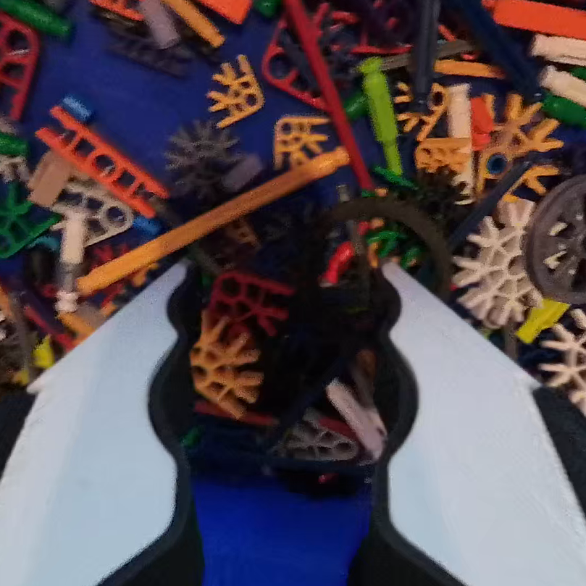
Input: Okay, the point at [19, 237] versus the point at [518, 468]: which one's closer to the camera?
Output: point at [518, 468]
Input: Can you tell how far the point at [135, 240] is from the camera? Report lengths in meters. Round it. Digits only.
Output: 0.18
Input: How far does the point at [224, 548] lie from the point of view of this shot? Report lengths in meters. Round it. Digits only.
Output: 0.18
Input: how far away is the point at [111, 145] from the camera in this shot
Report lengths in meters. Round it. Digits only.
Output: 0.17
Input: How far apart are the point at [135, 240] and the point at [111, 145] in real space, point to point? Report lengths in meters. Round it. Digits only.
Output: 0.03
